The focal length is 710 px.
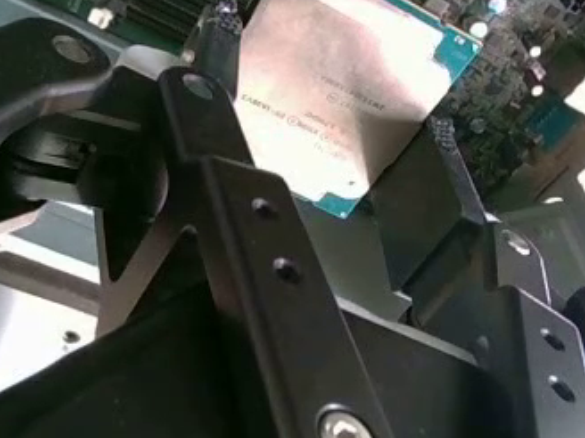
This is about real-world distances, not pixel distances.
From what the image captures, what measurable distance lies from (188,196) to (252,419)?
33 millimetres

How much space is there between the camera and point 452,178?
0.141 meters

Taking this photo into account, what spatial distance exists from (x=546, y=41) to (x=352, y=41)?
214mm

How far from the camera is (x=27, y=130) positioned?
10.0 cm

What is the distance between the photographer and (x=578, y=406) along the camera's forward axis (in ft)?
0.294

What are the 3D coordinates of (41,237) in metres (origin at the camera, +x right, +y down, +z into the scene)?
(-0.074, 0.005, 0.207)

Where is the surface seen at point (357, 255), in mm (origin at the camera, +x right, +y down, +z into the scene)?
(29, 15, 319)

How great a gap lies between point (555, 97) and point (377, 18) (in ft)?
0.762

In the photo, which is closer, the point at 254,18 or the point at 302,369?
the point at 302,369

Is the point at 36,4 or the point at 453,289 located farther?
the point at 36,4

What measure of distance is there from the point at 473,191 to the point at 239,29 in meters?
0.057

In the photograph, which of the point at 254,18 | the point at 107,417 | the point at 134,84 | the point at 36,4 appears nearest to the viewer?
the point at 107,417

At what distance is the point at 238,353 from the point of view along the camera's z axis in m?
0.074

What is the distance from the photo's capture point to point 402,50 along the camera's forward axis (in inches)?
5.62

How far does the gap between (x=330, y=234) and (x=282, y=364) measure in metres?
0.250

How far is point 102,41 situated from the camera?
31.3cm

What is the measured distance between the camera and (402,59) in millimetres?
144

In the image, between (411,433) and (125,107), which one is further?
(125,107)

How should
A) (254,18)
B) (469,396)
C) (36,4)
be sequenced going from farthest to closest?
(36,4)
(254,18)
(469,396)

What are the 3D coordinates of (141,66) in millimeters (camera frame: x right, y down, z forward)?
(-26, -26, 119)

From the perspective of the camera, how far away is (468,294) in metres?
0.120

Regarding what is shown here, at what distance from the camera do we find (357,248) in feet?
1.059

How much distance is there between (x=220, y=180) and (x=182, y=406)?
0.031 metres
